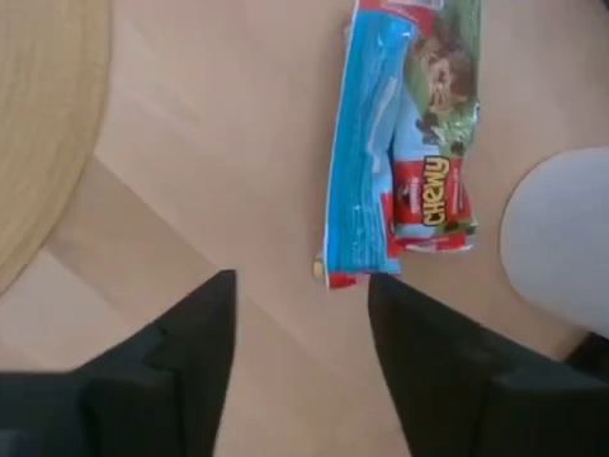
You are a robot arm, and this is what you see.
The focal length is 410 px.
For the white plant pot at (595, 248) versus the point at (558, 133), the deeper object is the point at (558, 133).
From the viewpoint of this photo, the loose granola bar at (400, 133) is 19.4 cm away.
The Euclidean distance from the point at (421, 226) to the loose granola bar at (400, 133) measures 4.5 cm.
